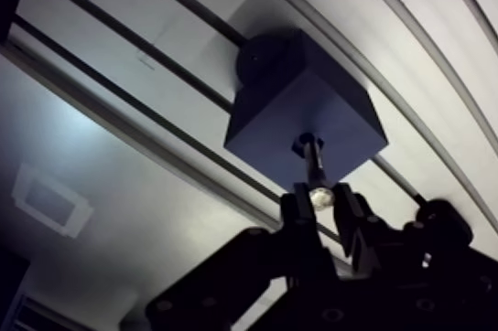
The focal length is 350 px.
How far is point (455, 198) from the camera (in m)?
0.335
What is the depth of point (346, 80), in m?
0.228
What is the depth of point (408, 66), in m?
0.248
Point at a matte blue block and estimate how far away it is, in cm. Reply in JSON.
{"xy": [300, 97], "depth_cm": 19.4}
